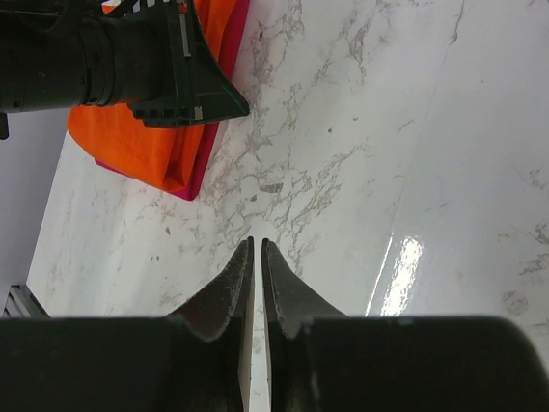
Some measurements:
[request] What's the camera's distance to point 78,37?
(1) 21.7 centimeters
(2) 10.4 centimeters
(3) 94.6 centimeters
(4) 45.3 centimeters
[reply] (1) 21.7 centimeters
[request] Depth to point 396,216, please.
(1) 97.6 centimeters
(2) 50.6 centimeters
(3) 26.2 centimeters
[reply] (3) 26.2 centimeters
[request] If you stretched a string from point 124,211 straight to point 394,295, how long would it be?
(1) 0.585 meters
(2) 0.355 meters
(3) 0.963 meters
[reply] (2) 0.355 meters
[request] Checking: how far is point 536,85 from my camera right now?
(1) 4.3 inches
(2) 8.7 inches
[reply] (2) 8.7 inches
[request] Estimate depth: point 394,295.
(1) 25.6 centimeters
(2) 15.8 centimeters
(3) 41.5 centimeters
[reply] (1) 25.6 centimeters
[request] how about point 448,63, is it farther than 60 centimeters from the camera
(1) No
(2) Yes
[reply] (1) No
